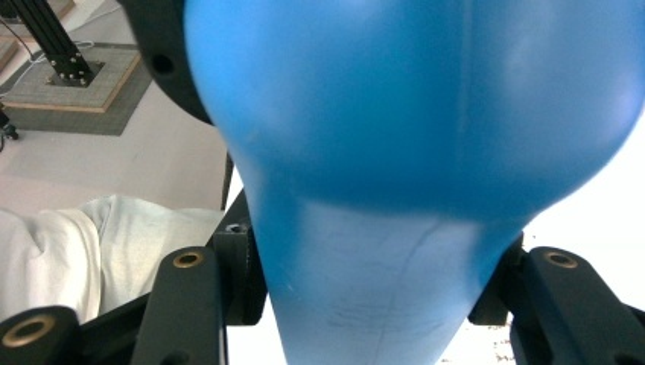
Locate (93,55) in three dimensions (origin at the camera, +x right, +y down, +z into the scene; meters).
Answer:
(-1.043, -0.579, 1.498)

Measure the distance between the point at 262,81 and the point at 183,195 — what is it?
1157 millimetres

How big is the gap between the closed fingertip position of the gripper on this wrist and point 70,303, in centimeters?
37.8

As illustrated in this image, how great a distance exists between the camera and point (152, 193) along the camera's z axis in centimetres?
110.1

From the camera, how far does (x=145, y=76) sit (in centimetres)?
146.4

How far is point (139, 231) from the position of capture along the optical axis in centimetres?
42.9

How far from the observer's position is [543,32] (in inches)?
1.40

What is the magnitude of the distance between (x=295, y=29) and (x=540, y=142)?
0.103 feet

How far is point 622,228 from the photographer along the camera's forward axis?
0.32 m

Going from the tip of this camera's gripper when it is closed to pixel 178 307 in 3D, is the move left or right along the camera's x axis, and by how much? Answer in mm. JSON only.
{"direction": "left", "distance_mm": 33}

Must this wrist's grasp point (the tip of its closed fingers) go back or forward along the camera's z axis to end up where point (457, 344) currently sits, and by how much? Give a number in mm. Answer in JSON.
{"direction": "forward", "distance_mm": 139}

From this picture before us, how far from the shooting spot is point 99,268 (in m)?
0.39

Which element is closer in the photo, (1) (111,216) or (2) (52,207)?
(1) (111,216)

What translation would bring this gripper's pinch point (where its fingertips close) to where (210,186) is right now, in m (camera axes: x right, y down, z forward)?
(-0.387, 0.008, 1.013)

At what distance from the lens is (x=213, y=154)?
3.950 feet

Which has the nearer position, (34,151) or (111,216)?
(111,216)

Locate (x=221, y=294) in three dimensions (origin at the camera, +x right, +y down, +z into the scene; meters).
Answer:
(-0.018, 0.020, 0.060)

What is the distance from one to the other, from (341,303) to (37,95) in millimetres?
1749

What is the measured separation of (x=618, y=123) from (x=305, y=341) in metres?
0.08

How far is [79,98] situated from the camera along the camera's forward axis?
1.32 metres

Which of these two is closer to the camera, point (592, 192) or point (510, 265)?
point (510, 265)

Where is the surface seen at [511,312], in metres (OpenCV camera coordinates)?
(0.043, 0.029, 0.074)

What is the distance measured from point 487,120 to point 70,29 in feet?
7.13

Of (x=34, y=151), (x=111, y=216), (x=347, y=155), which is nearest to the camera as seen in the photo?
(x=347, y=155)

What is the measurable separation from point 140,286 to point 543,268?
0.44 meters

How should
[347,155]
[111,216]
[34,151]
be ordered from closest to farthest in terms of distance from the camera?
1. [347,155]
2. [111,216]
3. [34,151]

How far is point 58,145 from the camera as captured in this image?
1209 mm
